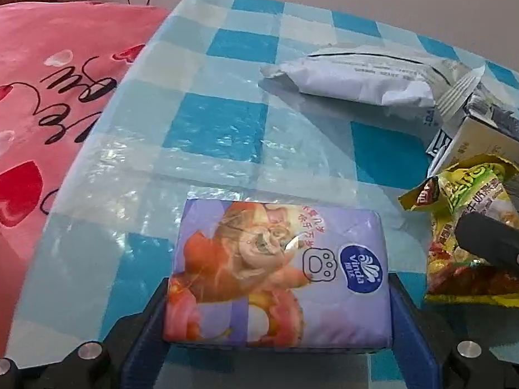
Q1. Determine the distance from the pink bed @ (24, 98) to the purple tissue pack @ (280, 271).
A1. 18.0 inches

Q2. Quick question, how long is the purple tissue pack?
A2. 2.7 inches

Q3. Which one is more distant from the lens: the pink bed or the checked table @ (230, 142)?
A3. The pink bed

